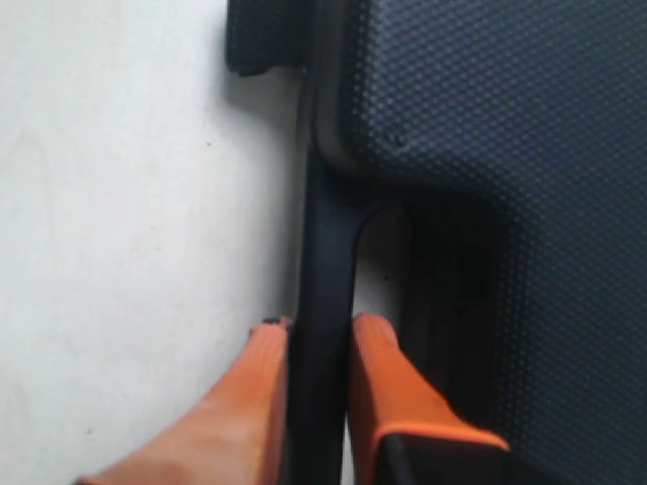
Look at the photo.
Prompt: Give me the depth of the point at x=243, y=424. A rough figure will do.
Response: 7 centimeters

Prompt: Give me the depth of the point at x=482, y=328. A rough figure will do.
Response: 11 centimeters

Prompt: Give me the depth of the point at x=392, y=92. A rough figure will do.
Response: 9 centimeters

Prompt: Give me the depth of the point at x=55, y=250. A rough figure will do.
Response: 14 centimeters

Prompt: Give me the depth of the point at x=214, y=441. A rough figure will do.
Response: 7 centimeters

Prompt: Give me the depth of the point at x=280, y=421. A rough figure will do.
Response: 9 centimeters

